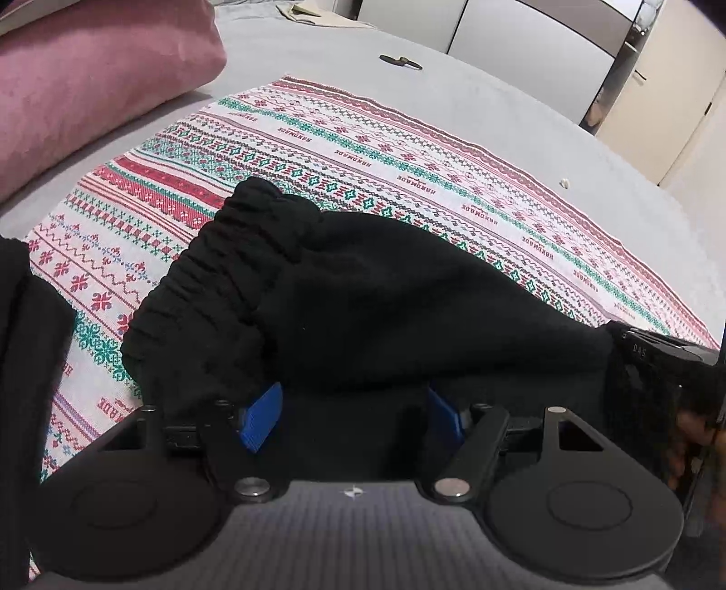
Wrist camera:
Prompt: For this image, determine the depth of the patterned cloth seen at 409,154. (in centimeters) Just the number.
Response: 32.5

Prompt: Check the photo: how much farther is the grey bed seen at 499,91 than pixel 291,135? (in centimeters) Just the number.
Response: 44.8

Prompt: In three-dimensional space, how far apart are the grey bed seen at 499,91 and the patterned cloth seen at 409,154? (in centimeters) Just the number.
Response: 71.3

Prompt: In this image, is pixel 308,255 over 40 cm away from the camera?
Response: no

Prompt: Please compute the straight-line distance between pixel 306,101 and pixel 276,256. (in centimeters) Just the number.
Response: 31.6

